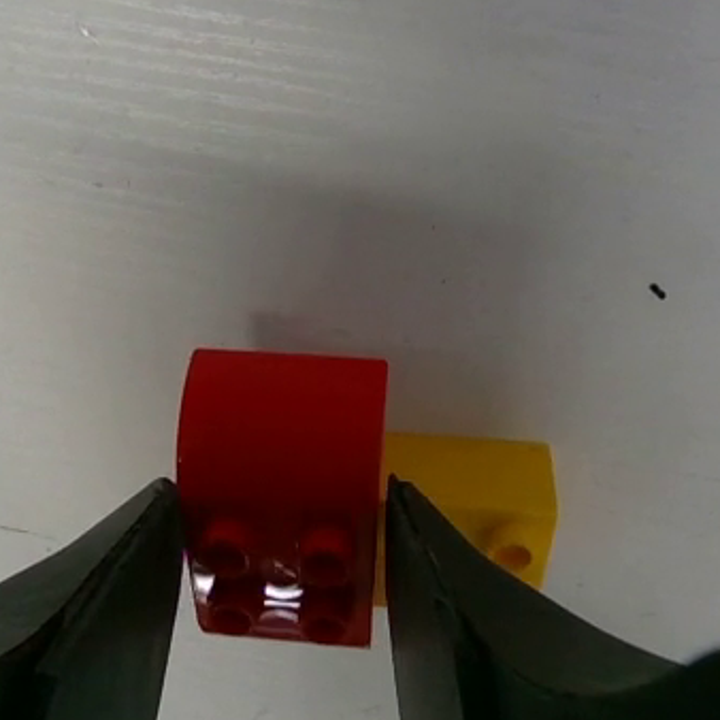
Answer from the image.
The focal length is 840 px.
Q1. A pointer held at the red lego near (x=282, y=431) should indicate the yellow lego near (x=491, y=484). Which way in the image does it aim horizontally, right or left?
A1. Right.

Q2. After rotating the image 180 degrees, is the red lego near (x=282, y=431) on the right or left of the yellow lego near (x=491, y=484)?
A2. Right.

